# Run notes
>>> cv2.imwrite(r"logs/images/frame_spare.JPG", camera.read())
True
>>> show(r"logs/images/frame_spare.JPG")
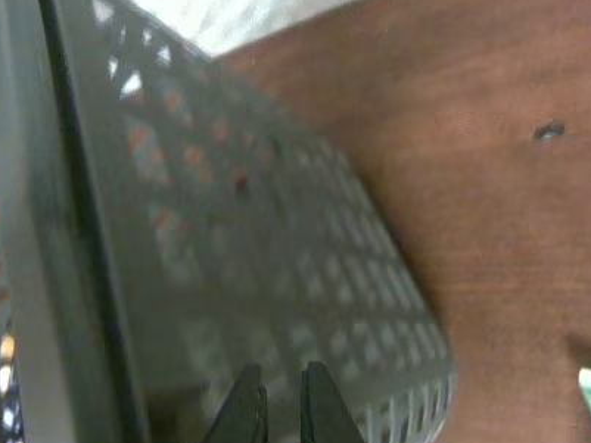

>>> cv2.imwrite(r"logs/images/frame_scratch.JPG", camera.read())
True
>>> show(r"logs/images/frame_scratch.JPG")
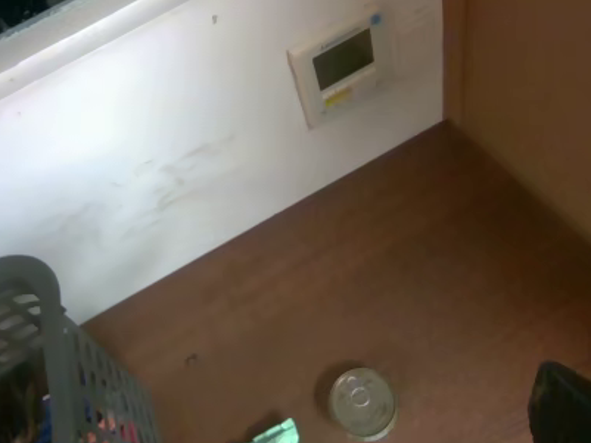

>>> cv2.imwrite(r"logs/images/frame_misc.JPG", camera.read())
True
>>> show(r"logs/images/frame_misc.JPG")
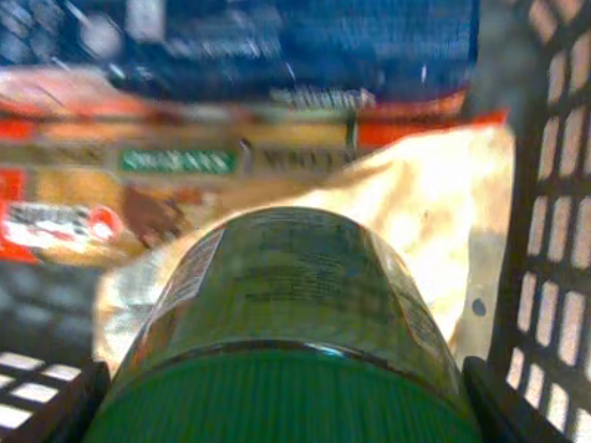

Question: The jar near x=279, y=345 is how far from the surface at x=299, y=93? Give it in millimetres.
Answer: Roughly 161 mm.

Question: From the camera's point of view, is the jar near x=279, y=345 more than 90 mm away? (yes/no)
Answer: No.

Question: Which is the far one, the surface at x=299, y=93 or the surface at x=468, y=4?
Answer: The surface at x=299, y=93.

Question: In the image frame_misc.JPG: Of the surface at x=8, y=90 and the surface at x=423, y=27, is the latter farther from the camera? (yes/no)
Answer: No.

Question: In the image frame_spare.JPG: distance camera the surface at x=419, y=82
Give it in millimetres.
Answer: Roughly 353 mm.

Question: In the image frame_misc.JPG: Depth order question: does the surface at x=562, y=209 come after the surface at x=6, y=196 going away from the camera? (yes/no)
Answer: No.

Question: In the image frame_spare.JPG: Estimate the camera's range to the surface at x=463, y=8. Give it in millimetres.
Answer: Roughly 339 mm.

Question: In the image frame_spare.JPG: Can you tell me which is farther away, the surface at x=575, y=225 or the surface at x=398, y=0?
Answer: The surface at x=398, y=0.

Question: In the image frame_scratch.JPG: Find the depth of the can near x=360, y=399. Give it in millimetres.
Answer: Roughly 542 mm.

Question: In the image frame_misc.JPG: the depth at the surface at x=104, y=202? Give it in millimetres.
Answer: Roughly 261 mm.

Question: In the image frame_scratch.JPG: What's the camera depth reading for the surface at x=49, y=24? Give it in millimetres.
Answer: Roughly 428 mm.

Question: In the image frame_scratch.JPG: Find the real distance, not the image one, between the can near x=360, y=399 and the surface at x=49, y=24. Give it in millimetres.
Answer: Roughly 497 mm.

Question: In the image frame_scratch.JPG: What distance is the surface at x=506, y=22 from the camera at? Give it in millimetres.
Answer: Roughly 539 mm.

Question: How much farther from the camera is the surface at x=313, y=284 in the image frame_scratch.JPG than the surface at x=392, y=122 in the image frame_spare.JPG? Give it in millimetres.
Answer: 306 mm.

